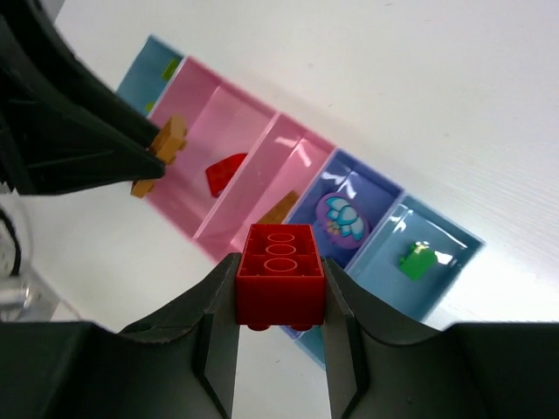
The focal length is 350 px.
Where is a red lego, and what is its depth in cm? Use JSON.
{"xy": [280, 285], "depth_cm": 12.0}
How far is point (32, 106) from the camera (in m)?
0.18
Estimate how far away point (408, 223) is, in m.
0.35
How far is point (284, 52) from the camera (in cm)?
44.0
